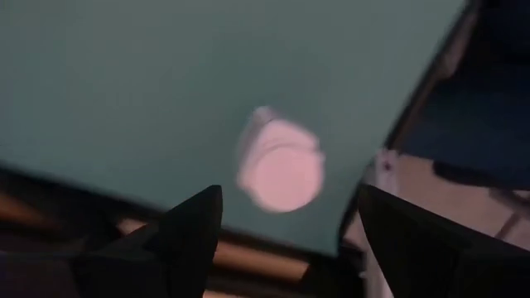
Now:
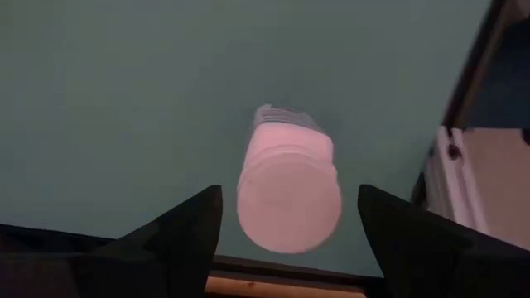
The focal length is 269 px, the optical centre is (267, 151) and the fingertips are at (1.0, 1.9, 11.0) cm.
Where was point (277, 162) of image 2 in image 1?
[282, 147]
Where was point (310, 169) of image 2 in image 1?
[299, 155]
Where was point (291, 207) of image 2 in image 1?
[288, 178]
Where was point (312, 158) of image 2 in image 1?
[301, 147]
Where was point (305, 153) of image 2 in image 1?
[296, 144]
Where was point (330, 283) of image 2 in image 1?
[286, 252]
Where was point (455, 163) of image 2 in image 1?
[386, 174]
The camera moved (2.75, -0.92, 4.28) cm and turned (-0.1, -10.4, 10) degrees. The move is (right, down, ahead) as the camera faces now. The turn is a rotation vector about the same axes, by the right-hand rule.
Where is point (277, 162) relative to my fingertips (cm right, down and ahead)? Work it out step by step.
In image 1: (282, 147)
Lens distortion: small
With the camera's turn undone = (282, 147) rotated by (0.1, 10.4, -10) degrees = (331, 139)
Disparity in x = 331 - 277 = 54 px
Pixels from centre = 331 - 267 = 64 px
Depth = (focal length * move right - pixels from centre * move ahead) / disparity = (269 * 2.75 - 64 * 4.28) / 54 = (739.75 - 273.92) / 54 = 465.83 / 54 = 8.6 cm
Right of the camera = (x - centre x) * depth / focal length = (277 - 267) * 8.6 / 269 = 0.3 cm
Down from the camera = (y - centre y) * depth / focal length = (162 - 151) * 8.6 / 269 = 0.4 cm
Offset = (right, down, depth) - fingertips = (0.3, 0.4, 8.6) - (1.0, 1.9, 11.0) = (-0.7, -1.5, -2.4) cm
Is that point where the fingertips would close? no
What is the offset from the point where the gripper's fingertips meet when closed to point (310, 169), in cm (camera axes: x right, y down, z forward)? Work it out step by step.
In image 1: (299, 155)
Lens distortion: small
With the camera's turn undone = (299, 155) rotated by (0.1, 10.4, -10) degrees = (350, 144)
Disparity in x = 350 - 310 = 40 px
Pixels from centre = 350 - 267 = 83 px
Depth = (focal length * move right - pixels from centre * move ahead) / disparity = (269 * 2.75 - 83 * 4.28) / 40 = (739.75 - 355.24) / 40 = 384.51 / 40 = 9.6 cm
Right of the camera = (x - centre x) * depth / focal length = (310 - 267) * 9.6 / 269 = 1.5 cm
Down from the camera = (y - centre y) * depth / focal length = (169 - 151) * 9.6 / 269 = 0.6 cm
Offset = (right, down, depth) - fingertips = (1.5, 0.6, 9.6) - (1.0, 1.9, 11.0) = (0.5, -1.3, -1.4) cm
Is that point where the fingertips would close? maybe
